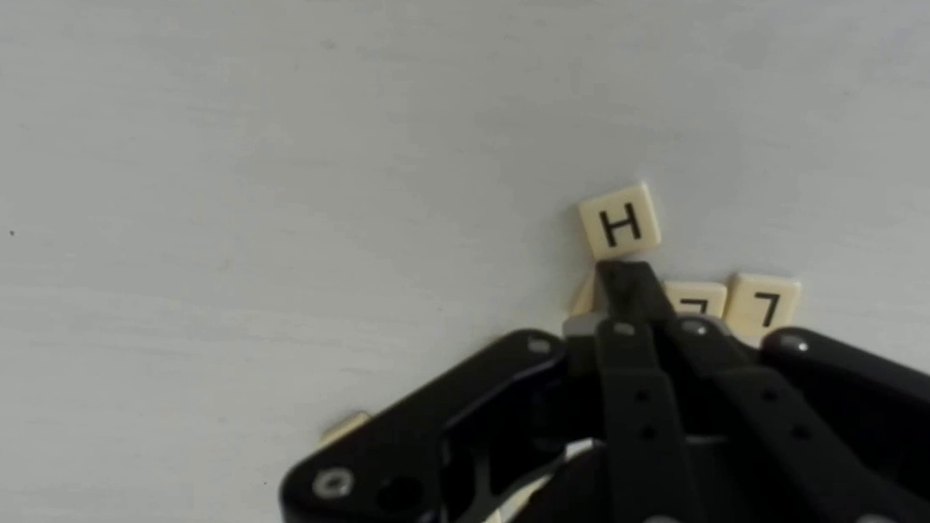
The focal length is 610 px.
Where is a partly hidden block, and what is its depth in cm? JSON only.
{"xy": [763, 295], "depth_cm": 17.7}
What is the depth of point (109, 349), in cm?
18.2
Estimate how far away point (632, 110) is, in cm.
15.5
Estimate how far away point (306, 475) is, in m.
0.087
